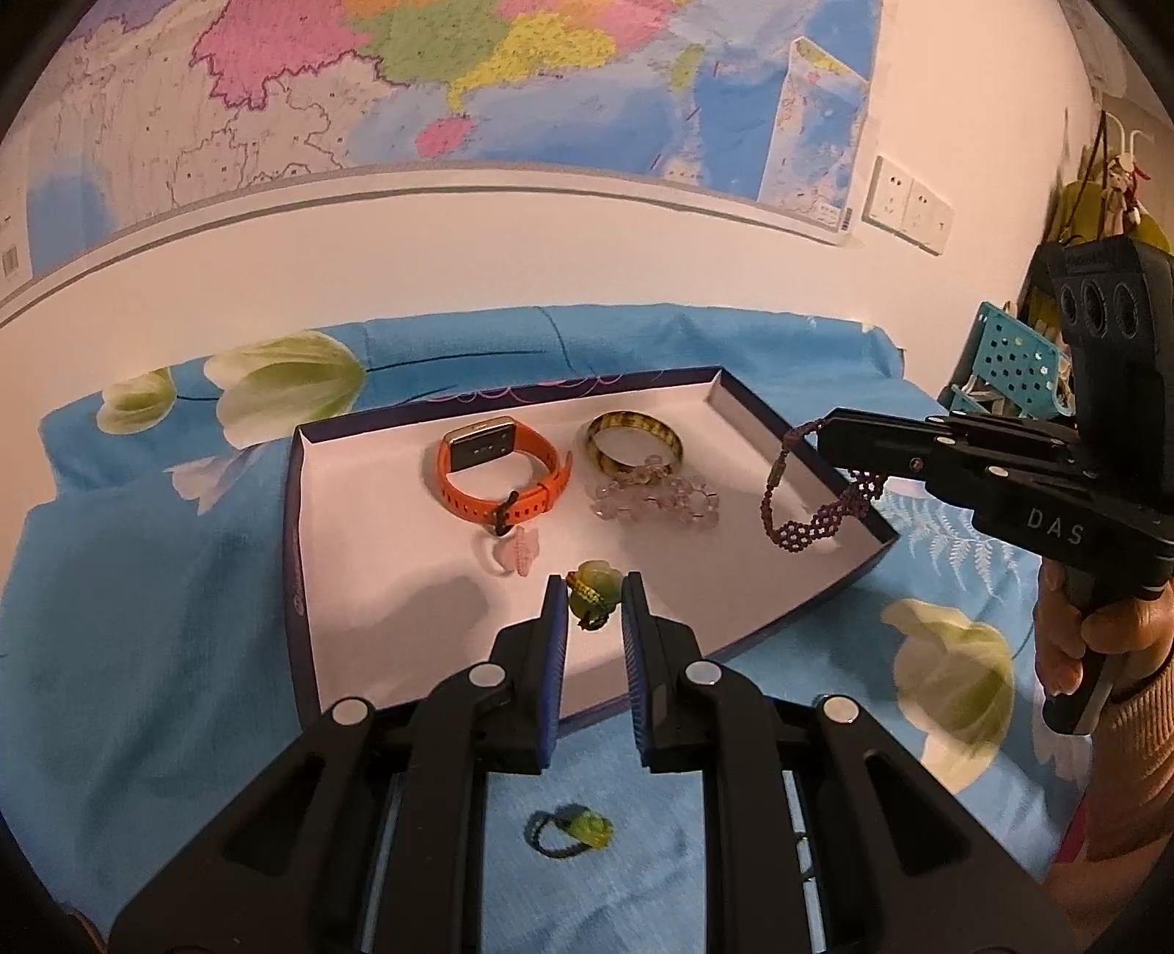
the orange watch width, estimated	6.8 centimeters
real distance the orange watch seen at (x=483, y=442) to the white wall socket seen at (x=890, y=190)	54.5 centimeters
depth at the white wall socket seen at (x=890, y=190)	37.2 centimeters
the orange watch camera range	24.1 centimeters
